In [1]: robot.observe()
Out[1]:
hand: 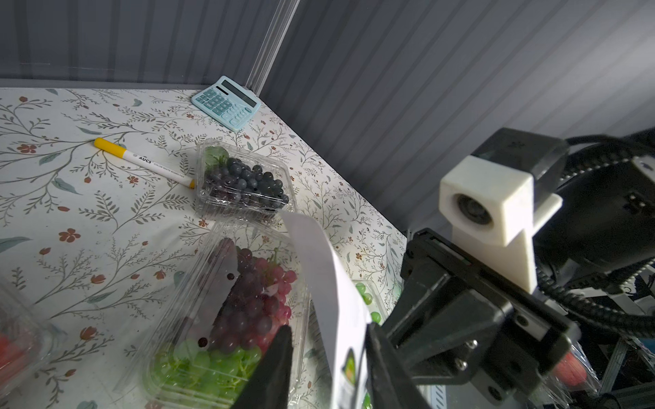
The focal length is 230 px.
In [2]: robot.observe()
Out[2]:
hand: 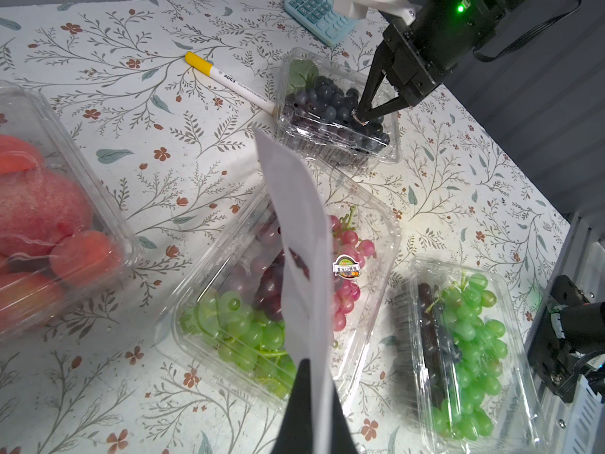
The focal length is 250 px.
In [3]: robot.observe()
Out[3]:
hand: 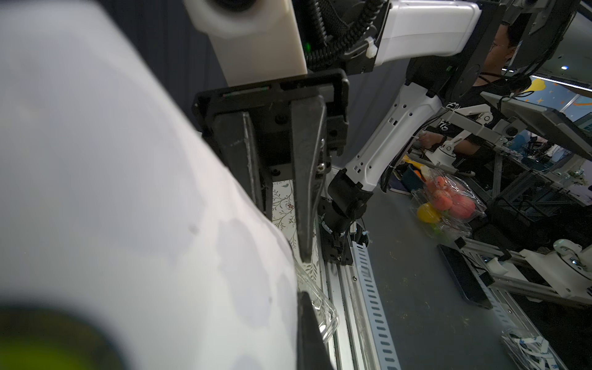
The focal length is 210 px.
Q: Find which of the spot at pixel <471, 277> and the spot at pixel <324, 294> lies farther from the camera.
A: The spot at pixel <471, 277>.
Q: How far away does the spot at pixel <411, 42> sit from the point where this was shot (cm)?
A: About 25.3 cm.
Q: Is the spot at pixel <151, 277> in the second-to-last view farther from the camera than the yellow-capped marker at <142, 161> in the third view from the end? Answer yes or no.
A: No.
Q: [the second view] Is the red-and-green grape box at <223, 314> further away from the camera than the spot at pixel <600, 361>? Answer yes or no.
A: No.
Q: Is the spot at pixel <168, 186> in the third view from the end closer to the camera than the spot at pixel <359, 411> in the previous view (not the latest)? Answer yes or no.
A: No.
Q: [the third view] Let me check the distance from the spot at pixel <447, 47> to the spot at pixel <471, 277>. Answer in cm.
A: About 56.4 cm.
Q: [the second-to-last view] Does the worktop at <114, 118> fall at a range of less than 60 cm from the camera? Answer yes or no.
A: Yes.
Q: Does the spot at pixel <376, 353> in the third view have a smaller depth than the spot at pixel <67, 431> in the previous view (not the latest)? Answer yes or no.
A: No.
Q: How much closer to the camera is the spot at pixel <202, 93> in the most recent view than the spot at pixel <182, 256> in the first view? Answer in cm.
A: 18.7 cm.
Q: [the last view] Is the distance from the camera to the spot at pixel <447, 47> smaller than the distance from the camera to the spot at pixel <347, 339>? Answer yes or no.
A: Yes.
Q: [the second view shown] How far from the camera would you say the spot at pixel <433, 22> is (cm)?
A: About 21.5 cm.
